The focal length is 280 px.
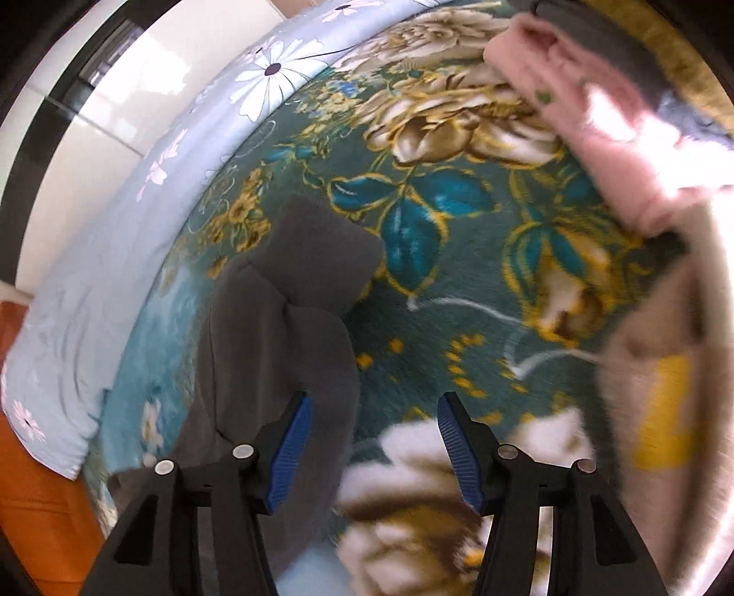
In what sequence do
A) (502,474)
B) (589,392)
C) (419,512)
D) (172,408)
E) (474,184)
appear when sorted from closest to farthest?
(502,474) → (589,392) → (419,512) → (474,184) → (172,408)

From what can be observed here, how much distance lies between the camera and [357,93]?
0.26 m

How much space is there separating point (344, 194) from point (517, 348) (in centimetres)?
17.5

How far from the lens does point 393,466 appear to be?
0.15 metres

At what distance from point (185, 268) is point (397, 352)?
30.9 centimetres

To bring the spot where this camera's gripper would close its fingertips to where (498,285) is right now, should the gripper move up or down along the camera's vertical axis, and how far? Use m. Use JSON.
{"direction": "up", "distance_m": 0.056}

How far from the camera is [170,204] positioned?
1.107 feet

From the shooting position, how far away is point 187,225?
34.4 centimetres

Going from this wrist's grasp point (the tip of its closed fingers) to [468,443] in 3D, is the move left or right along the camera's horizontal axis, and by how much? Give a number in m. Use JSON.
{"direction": "right", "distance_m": 0.031}

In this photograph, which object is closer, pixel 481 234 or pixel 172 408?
pixel 481 234

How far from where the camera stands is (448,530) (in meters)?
0.12

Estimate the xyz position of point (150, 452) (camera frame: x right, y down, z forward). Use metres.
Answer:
(-0.321, 0.194, 0.284)

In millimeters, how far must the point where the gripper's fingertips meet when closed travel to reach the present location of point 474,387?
56

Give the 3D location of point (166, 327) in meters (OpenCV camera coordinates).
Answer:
(-0.272, 0.010, 0.306)

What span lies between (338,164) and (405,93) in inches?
4.56

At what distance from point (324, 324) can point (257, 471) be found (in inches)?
4.21

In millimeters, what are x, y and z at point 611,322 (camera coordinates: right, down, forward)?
(127, 2, 107)

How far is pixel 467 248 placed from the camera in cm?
16.0

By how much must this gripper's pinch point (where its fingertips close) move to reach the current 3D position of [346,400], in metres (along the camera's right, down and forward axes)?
(-0.014, 0.010, 0.028)

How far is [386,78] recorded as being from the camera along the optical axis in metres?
0.24

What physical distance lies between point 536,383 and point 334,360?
0.11m

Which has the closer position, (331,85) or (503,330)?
(503,330)

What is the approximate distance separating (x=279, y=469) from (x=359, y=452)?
0.306 feet

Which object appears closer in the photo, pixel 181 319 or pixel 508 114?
pixel 508 114

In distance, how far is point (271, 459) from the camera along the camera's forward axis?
75 mm

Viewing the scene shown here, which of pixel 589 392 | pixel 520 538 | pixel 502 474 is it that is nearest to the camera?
pixel 520 538

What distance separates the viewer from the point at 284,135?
0.29 m
